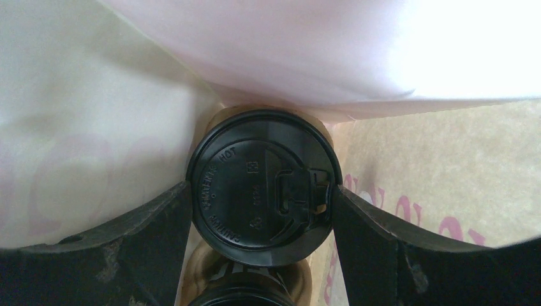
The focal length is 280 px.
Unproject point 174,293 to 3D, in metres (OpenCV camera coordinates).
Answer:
(-0.039, 0.058, 0.117)

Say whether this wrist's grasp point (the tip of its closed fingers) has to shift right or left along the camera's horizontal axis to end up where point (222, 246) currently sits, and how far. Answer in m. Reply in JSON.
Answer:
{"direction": "left", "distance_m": 0.020}

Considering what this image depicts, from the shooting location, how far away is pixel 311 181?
0.141 metres

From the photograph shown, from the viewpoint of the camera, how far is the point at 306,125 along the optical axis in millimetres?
141

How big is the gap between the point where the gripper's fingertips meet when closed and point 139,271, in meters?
0.076

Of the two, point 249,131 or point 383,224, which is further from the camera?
point 249,131

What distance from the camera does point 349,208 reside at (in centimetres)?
11.4

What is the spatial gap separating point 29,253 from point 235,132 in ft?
0.340

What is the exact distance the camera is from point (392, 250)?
0.250 ft

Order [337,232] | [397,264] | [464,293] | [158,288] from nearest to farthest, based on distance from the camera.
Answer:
[464,293] < [397,264] < [158,288] < [337,232]

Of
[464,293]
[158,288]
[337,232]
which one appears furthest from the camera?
[337,232]

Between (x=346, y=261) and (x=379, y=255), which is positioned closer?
(x=379, y=255)

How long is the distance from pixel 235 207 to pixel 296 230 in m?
0.033

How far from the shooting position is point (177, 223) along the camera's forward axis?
0.120 metres

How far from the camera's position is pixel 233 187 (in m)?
0.143

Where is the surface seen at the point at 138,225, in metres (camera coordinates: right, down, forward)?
(-0.041, 0.022, 0.087)

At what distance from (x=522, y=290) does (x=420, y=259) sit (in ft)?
0.070

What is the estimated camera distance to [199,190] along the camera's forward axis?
0.143m

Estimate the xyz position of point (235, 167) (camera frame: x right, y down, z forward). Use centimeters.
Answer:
(-1.7, 0.6, 14.3)

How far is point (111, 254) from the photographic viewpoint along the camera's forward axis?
0.227ft

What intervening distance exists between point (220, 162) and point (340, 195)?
62mm

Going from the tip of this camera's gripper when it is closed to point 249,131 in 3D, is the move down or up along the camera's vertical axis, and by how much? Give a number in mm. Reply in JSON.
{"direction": "up", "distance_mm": 31}

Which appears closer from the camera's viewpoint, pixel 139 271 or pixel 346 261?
pixel 139 271

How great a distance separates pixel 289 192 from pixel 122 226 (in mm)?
79

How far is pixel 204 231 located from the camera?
0.144 meters

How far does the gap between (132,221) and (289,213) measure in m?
0.075

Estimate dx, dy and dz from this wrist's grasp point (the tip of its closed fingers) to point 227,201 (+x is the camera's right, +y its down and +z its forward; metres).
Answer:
(-0.018, 0.005, -0.006)
